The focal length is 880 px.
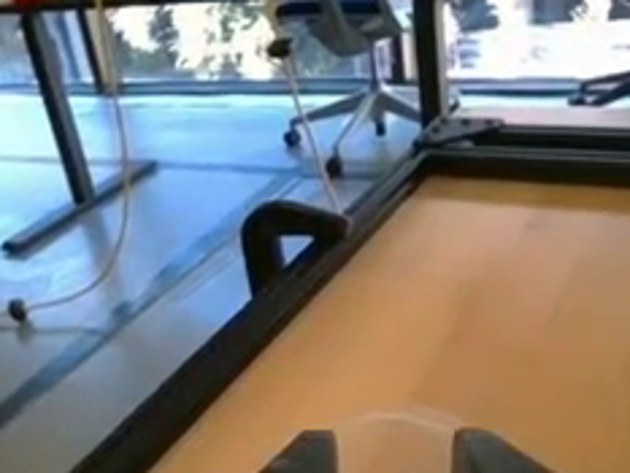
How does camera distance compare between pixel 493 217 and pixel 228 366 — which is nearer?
pixel 228 366

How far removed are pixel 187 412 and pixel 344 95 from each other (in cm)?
311.9

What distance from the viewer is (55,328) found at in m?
2.322

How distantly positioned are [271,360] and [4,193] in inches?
118.59

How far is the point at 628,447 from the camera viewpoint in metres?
0.402

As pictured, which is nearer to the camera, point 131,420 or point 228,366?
point 131,420

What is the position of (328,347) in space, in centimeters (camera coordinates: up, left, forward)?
(-6.6, -0.7, 51.1)

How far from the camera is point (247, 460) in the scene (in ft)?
1.393

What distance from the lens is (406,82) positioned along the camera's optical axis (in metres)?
3.365

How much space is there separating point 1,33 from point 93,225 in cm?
180.0

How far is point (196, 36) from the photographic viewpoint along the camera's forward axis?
12.413ft

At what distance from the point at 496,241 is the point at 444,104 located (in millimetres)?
1896

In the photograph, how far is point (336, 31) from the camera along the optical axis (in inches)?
109.13

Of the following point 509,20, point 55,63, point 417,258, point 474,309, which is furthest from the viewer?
point 509,20

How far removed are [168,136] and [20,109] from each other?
104.9cm

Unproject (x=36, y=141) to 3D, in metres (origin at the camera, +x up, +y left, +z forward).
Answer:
(0.399, 1.198, 3.776)

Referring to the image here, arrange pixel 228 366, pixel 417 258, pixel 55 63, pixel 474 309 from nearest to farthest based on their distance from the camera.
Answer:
pixel 228 366 → pixel 474 309 → pixel 417 258 → pixel 55 63

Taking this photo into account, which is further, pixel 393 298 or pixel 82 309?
pixel 82 309

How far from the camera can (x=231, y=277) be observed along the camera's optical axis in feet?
8.155

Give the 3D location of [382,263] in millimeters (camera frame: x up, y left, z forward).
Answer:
(-20, -46, 600)

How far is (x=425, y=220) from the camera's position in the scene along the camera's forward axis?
655mm

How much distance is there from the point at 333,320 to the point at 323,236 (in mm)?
83

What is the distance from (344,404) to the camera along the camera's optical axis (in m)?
0.458
